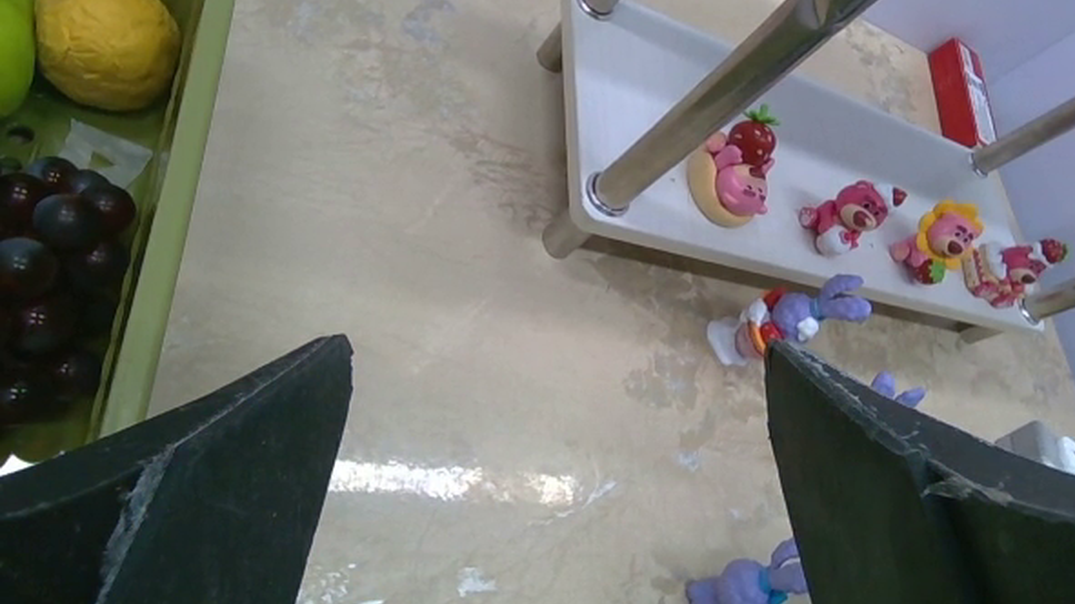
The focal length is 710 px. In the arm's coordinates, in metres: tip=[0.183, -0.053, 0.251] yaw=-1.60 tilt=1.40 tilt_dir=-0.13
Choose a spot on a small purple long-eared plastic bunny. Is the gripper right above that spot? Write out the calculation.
Small purple long-eared plastic bunny: pixel (733, 601)
Spot straight below the gripper: (311, 518)
Error right in the picture ≈ 0.220 m
Error up in the picture ≈ -0.033 m
Picture right, in the arm's axes = (cos(yaw), sin(yaw)) = (cos(-1.60), sin(-1.60)) = (-0.029, -1.000)
Picture up, in the arm's axes = (-sin(yaw), cos(yaw)) = (1.000, -0.029)
Move = error right · picture right + error up · picture up = 0.220 · (-0.029, -1.000) + (-0.033) · (1.000, -0.029) = (-0.039, -0.219) m
Goal = tip + move = (0.183, -0.053) + (-0.039, -0.219) = (0.144, -0.272) m
Distance to move = √((-0.039)² + (-0.219)²) = 0.222 m
Lined up (within 0.02 m)? 0.222 ≥ 0.02, so no
